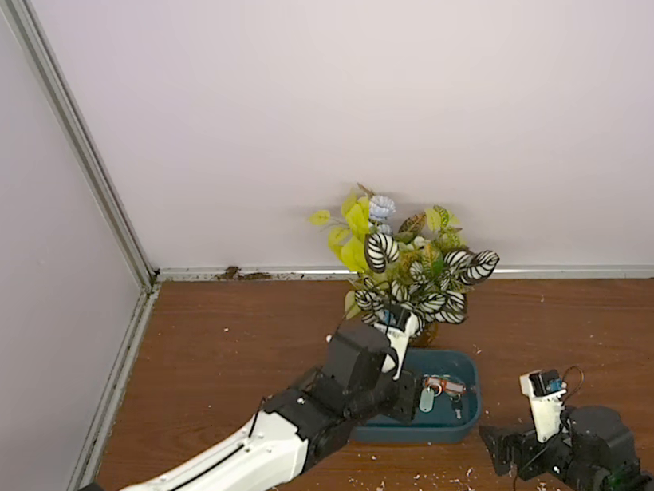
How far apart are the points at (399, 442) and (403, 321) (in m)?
0.320
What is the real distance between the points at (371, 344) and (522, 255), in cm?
68.7
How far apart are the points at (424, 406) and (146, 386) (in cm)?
52.9
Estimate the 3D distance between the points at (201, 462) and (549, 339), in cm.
79.6
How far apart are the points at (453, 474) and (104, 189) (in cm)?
81.9
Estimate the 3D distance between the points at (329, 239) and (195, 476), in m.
0.577
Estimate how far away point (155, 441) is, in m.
1.003
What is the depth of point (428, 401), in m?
1.028
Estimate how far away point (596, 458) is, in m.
0.667
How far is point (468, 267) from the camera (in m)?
0.935
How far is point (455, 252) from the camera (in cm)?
93.2
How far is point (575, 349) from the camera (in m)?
1.117
